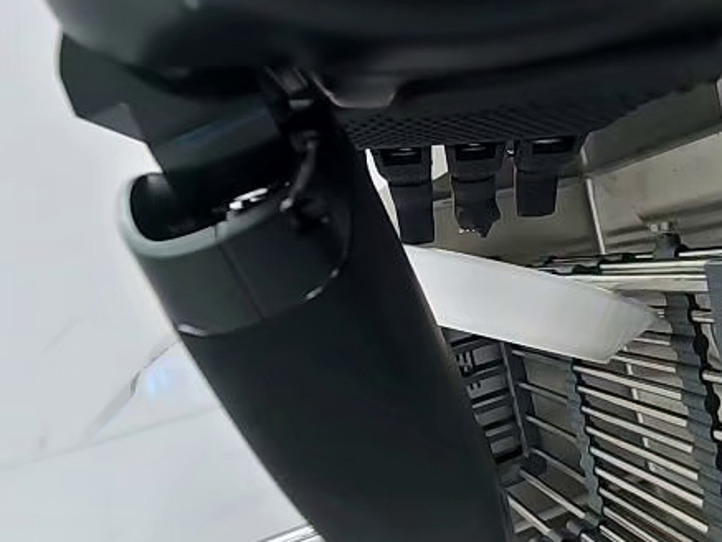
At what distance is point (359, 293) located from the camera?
6.3 centimetres

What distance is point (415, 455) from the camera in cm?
7.1

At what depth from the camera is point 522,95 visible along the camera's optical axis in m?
0.06

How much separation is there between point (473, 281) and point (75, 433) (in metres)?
0.46

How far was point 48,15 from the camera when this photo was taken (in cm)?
50.7

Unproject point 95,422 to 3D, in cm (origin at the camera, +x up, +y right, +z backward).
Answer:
(-14.5, -25.2, -50.1)

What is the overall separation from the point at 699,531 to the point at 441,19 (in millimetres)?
297

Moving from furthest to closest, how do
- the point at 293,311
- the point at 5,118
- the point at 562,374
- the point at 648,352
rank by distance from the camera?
the point at 5,118
the point at 562,374
the point at 648,352
the point at 293,311

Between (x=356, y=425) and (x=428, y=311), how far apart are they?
19 mm

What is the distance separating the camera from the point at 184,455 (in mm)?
515

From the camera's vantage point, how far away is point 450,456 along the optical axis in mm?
74

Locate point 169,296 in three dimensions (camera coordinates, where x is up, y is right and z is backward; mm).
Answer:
(-3, -23, -62)

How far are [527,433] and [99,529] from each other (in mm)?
412

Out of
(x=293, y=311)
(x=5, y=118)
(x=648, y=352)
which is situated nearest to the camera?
(x=293, y=311)

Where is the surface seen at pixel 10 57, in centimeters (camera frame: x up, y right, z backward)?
(20.2, -32.8, -49.9)

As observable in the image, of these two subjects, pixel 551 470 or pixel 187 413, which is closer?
pixel 551 470

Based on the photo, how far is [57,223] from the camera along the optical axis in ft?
1.64

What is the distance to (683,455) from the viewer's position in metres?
0.25

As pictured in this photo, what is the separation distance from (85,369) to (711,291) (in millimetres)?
522

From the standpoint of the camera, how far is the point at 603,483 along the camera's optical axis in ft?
1.06

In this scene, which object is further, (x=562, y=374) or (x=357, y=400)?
(x=562, y=374)

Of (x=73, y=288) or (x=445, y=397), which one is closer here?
(x=445, y=397)
